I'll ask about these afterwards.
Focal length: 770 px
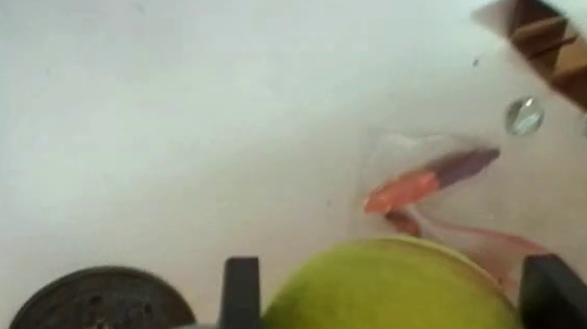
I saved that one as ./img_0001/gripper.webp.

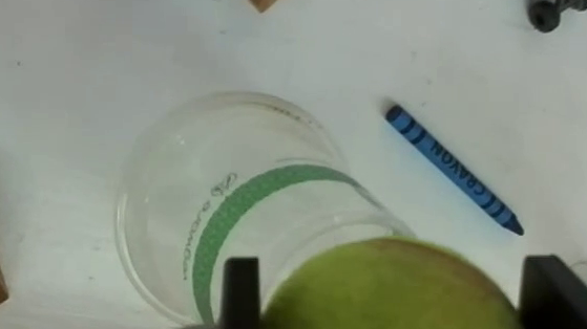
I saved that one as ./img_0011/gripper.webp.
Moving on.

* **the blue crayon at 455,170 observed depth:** 0.32 m
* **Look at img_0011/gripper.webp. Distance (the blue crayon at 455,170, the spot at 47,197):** 0.16 m
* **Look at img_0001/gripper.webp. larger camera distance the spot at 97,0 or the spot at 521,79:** The spot at 521,79
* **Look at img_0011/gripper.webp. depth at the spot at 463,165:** 0.32 m
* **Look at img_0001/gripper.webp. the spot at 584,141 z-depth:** 0.41 m
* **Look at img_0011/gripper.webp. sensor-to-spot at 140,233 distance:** 0.28 m
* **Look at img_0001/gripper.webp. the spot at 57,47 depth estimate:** 0.31 m
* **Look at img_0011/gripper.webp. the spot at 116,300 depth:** 0.28 m
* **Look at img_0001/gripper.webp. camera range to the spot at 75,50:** 0.31 m
